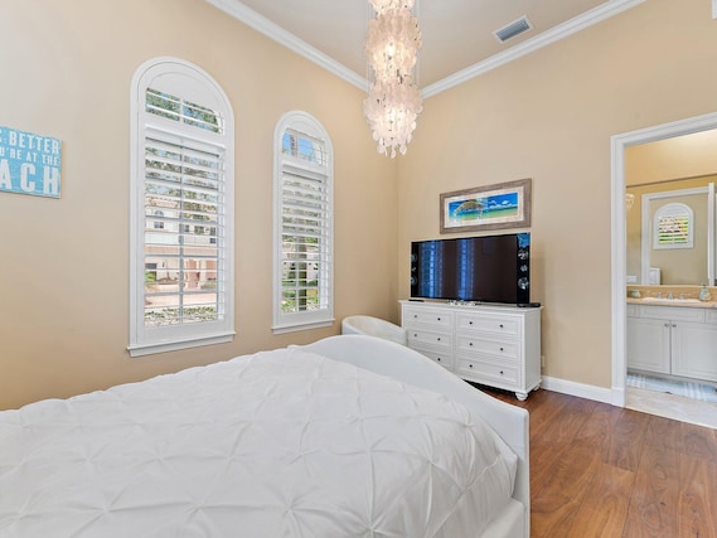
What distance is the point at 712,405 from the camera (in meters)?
2.81

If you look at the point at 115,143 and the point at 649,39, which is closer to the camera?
the point at 115,143

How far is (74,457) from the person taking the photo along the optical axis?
0.95m

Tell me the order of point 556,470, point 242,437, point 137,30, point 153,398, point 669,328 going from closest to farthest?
point 242,437, point 153,398, point 556,470, point 137,30, point 669,328

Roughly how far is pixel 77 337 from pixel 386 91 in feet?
8.21

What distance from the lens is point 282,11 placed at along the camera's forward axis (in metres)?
2.90

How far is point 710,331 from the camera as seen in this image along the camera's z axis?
3.23 meters

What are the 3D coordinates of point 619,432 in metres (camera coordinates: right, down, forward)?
(1.86, 1.17, 2.35)

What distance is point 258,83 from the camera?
118 inches

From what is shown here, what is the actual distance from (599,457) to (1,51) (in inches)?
165

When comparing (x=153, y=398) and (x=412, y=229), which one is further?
(x=412, y=229)

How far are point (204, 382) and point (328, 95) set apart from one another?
3.14m

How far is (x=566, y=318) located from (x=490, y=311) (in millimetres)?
721

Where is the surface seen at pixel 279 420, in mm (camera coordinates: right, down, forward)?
(-270, 517, 1154)

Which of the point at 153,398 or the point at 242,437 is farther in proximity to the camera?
the point at 153,398

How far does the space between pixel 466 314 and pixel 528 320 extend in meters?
0.55

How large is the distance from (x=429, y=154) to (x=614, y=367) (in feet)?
9.56

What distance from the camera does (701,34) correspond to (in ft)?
8.06

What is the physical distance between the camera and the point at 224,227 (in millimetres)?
2762

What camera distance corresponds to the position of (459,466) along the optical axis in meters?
1.02

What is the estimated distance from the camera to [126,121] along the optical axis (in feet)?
7.47

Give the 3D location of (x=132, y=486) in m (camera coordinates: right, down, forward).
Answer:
(-0.54, 0.52, 0.81)

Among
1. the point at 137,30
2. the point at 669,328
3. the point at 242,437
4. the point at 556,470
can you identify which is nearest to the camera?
the point at 242,437
